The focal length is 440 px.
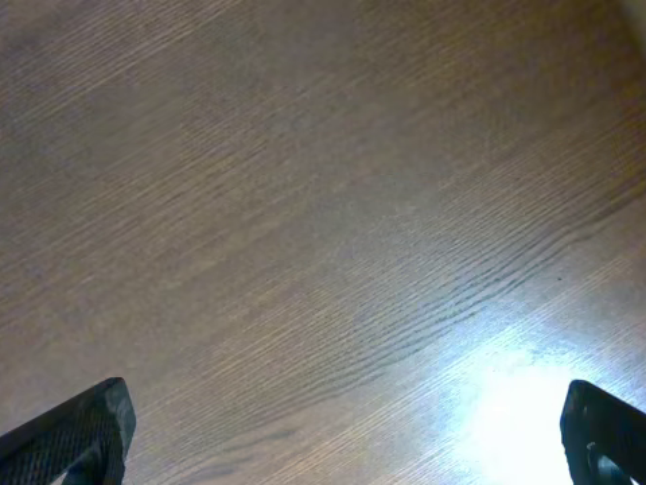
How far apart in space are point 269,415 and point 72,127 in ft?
0.784

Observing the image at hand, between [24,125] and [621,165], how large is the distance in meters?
0.426

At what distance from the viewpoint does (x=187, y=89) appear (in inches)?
11.85

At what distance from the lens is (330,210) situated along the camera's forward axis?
310 mm

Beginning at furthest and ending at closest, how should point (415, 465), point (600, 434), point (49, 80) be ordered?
point (415, 465) → point (49, 80) → point (600, 434)

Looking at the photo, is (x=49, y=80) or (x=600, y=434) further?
(x=49, y=80)

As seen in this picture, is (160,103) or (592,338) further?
(592,338)

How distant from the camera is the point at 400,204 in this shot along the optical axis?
1.024ft

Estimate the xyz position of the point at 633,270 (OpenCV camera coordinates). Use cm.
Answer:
(24.2, 2.2, 32.4)

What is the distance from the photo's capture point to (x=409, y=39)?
1.006 ft

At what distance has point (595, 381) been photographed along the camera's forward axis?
327 millimetres

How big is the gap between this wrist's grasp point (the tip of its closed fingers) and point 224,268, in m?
0.226

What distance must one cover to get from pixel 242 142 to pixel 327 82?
0.072 metres

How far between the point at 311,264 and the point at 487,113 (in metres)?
0.169

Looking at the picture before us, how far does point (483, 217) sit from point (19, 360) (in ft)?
1.108

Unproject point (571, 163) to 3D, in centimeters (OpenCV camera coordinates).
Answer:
(18.8, -5.9, 31.7)

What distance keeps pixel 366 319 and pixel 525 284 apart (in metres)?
0.123

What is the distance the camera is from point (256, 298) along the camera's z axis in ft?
1.018

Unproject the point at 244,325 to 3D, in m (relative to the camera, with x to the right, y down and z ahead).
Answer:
(-0.055, 0.058, 0.311)

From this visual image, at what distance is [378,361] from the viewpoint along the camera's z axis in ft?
1.041

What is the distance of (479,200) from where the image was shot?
12.39 inches

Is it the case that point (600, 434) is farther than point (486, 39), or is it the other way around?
point (486, 39)

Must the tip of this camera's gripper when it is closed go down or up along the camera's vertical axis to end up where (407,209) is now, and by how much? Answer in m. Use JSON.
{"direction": "up", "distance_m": 0.058}

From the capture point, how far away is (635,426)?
0.070m

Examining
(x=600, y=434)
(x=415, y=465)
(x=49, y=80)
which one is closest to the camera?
(x=600, y=434)

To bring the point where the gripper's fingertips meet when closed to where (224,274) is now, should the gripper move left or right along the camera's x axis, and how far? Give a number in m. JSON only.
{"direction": "left", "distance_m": 0.074}

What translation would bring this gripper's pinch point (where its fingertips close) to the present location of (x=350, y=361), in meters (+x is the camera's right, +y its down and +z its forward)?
(0.015, 0.052, 0.221)
